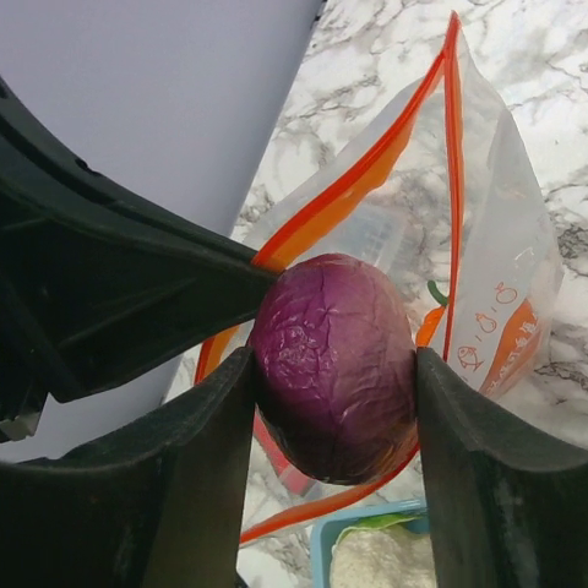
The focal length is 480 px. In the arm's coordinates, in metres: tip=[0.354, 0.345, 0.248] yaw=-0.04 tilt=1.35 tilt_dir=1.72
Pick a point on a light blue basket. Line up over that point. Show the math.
Light blue basket: pixel (327, 529)
Going straight down, the gripper lands at: (340, 360)
Gap right in the picture ≈ -0.145 m
Gap up in the picture ≈ -0.056 m
Picture right, in the arm's axes = (cos(yaw), sin(yaw)) = (cos(-0.04), sin(-0.04)) = (0.999, -0.040)
Picture up, in the arm's axes = (-sin(yaw), cos(yaw)) = (0.040, 0.999)
Move = gap right · picture right + gap up · picture up = -0.145 · (0.999, -0.040) + (-0.056) · (0.040, 0.999) = (-0.147, -0.050) m
New position = tip + move = (0.354, 0.345) + (-0.147, -0.050) = (0.207, 0.295) m
Distance to move = √((-0.147)² + (-0.050)²) = 0.155 m
Lined up to begin with (within 0.02 m)? 0.155 ≥ 0.02, so no
